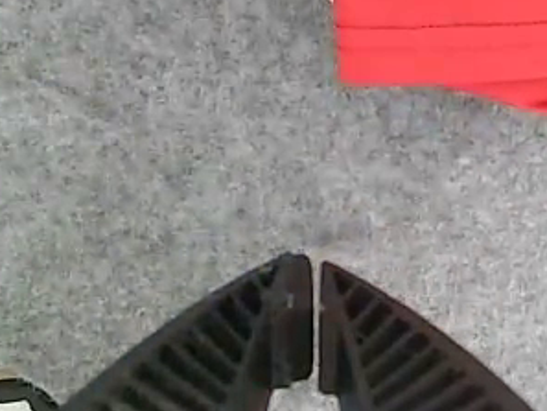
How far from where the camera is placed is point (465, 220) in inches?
10.90

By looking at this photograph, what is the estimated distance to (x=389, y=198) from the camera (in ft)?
0.890

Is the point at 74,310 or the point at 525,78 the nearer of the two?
the point at 525,78

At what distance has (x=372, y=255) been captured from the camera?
0.904ft

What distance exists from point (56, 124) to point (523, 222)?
15.5 centimetres

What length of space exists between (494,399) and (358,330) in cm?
2.5

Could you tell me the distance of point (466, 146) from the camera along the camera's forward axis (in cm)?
27.0

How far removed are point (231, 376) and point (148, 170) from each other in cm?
15.6

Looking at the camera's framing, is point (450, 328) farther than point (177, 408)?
Yes

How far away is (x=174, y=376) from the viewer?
4.15 inches

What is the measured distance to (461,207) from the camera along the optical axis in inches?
10.84

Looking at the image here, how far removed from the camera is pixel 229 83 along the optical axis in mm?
255

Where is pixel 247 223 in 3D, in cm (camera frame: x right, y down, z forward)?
(-0.8, 0.6, 26.7)

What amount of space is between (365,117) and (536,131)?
0.060 m

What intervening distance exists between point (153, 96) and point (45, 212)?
0.155ft

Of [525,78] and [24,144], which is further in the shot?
[24,144]

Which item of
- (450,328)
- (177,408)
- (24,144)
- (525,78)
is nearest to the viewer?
(177,408)

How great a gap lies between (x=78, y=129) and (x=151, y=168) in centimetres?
2.4

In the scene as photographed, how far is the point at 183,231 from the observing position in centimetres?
26.5

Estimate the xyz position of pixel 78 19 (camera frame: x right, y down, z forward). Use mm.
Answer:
(-56, -54, 246)

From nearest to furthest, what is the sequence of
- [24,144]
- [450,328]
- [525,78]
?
[525,78] → [24,144] → [450,328]

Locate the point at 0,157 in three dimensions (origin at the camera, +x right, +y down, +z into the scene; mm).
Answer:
(-79, -14, 253)

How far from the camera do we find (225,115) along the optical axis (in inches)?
10.14
